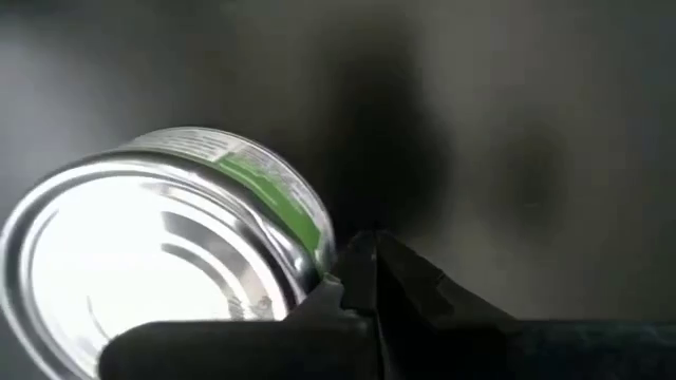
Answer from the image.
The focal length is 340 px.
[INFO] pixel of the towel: Not in this picture.
[INFO] the surface at (273, 310) depth value (centimeters): 10.8
[INFO] green-labelled can position in the image: (181, 248)
[INFO] the surface at (455, 99) depth (centimeters): 9.9
